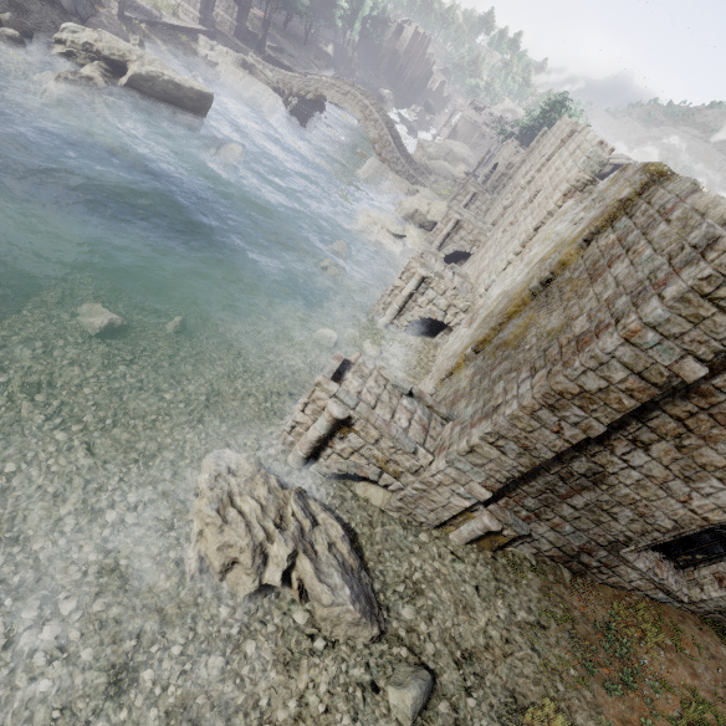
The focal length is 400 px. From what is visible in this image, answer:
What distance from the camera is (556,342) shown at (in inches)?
310

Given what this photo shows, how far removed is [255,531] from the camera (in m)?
7.94

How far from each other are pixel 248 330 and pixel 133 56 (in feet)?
55.9

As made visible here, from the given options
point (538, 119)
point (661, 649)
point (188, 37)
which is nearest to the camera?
point (661, 649)

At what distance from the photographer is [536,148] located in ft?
94.8

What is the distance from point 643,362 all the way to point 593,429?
1548 millimetres

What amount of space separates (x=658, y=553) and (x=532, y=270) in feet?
25.5

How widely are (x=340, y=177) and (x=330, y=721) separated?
3427cm

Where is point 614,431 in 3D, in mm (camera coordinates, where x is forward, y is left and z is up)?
(7602, -4781, -1301)

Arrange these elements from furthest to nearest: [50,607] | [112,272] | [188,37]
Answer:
[188,37] > [112,272] > [50,607]

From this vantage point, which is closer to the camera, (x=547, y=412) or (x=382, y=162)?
(x=547, y=412)

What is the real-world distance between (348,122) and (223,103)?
23287mm

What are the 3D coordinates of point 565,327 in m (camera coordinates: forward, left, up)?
(8.67, -4.40, 0.78)

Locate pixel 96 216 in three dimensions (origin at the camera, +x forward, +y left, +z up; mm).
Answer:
(15563, 10535, 5786)

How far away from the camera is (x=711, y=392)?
6.66m

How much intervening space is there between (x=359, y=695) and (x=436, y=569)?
309 centimetres

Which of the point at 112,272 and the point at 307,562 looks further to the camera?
the point at 112,272

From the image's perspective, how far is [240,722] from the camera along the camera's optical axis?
658 cm

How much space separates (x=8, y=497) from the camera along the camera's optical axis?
7.72 metres

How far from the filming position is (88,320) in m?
11.5

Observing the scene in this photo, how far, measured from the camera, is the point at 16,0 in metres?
19.1

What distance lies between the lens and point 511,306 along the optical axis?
1156cm

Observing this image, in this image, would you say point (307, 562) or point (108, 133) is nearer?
point (307, 562)
